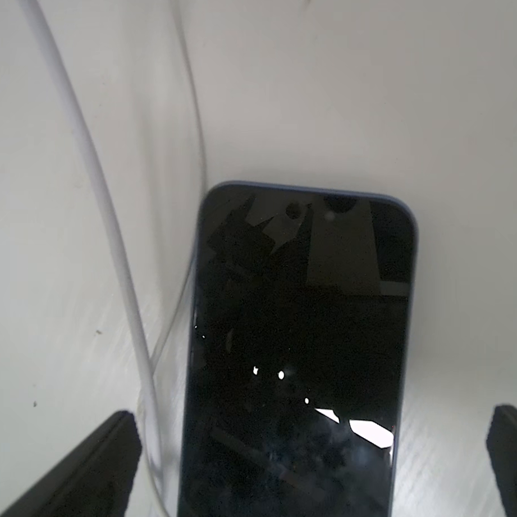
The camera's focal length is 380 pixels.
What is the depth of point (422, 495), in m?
0.129
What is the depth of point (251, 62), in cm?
13.2
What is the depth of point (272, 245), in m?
0.123
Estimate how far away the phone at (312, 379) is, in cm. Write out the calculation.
Actual span: about 7.2 cm
Endpoints: (185, 368), (403, 388)
Apparent span = sqrt((403 - 185)^2 + (388 - 368)^2) = 219 px
Depth = focal length * actual span / apparent span = 380 * 7.2 / 219 = 12.5 cm
